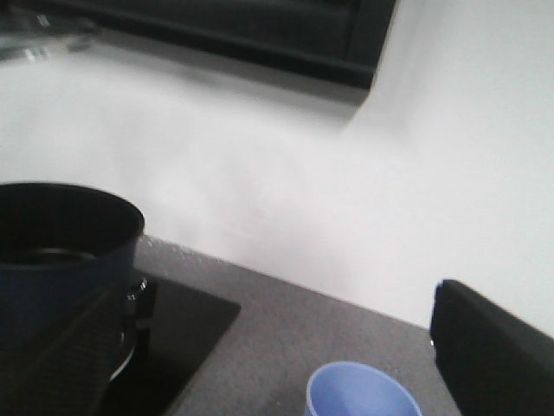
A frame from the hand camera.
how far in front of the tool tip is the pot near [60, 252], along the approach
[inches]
12.4 in
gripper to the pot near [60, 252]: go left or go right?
left
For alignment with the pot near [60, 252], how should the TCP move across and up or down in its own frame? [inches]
9.2 in left; 5.7 in down
